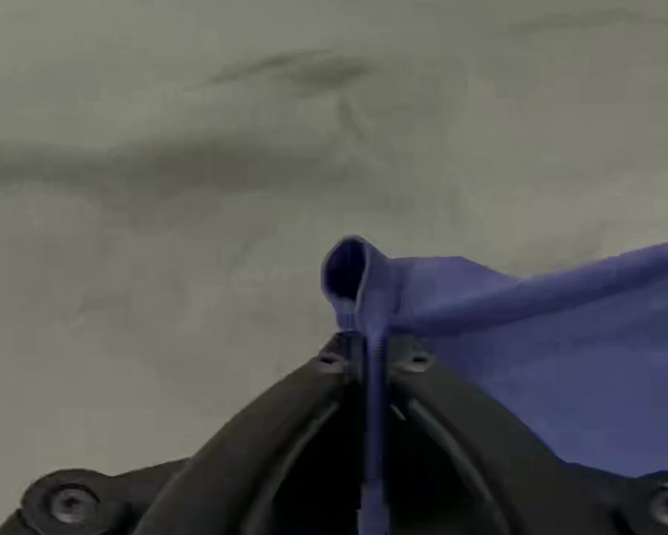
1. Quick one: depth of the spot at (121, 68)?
Looks like 0.174 m.
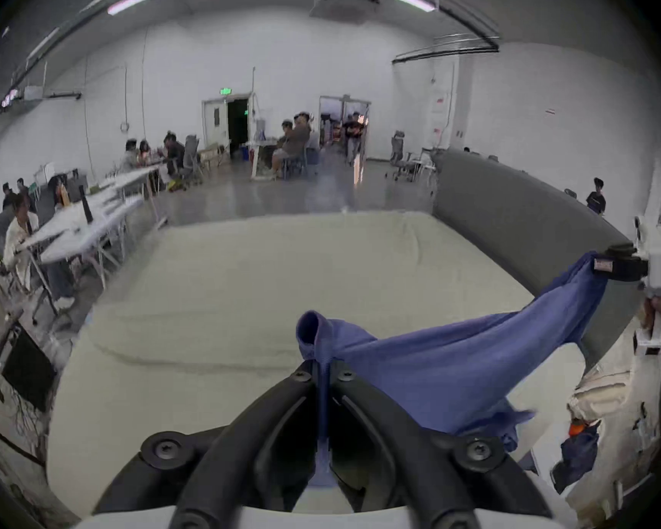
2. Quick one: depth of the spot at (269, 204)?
Looks like 2.869 m.
